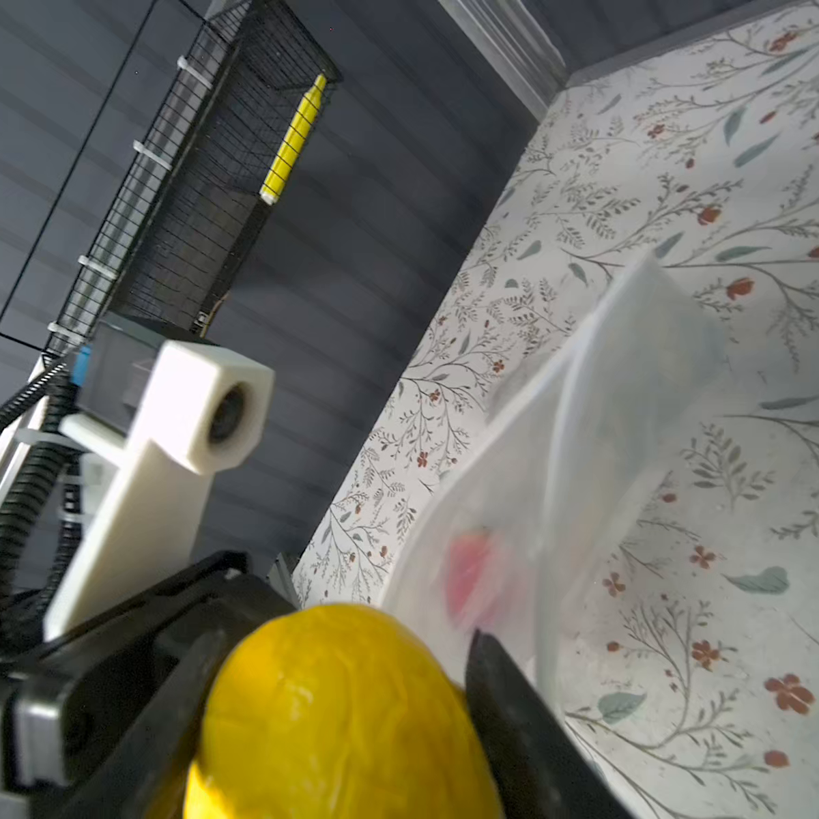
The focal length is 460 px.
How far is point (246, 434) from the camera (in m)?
0.144
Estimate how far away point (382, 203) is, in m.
0.611
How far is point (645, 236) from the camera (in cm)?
39.6
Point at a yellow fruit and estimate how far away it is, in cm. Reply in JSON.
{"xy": [335, 729], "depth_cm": 6.5}
